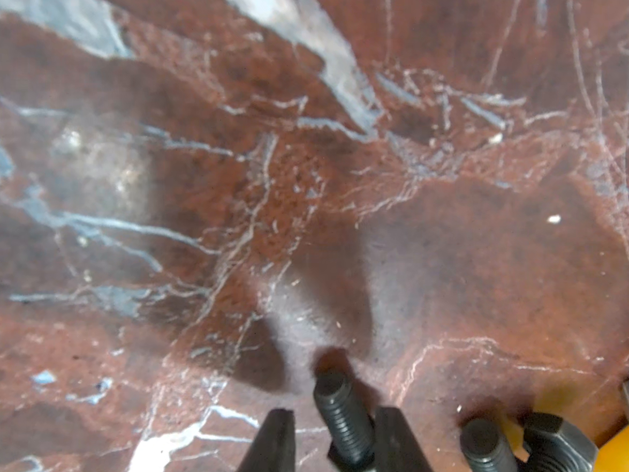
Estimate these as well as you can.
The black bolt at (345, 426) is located 0.5 cm from the end effector's fingertips.
